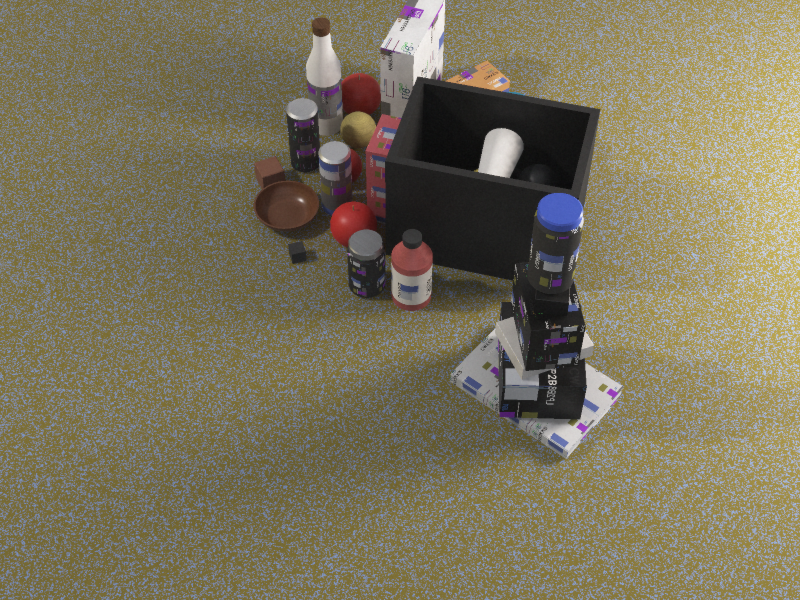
Query: In three-dimensional space, how far apart are the cube at (269, 171) and the box at (411, 52)? I need it in m.
Result: 0.31 metres
Query: Please identify which of the jar at (555, 243) and the box at (411, 52) is nearest the camera.
Result: the jar
Query: Give me the depth of the cube at (269, 171). I need it in m.
Result: 2.20 metres
Query: what's the real distance pixel (514, 438) to the jar at (555, 243)
I need it in m.
Result: 0.37 metres
Query: Which lies at a shorter distance from the camera: pixel (377, 19) or pixel (504, 238)?
Result: pixel (504, 238)
Query: For this image, determine the depth of pixel (617, 320). I need it in m.
Result: 2.06 metres
Query: quick q: pixel (83, 306) under 4.3 metres from the cam? Reply YES or NO.
Result: YES
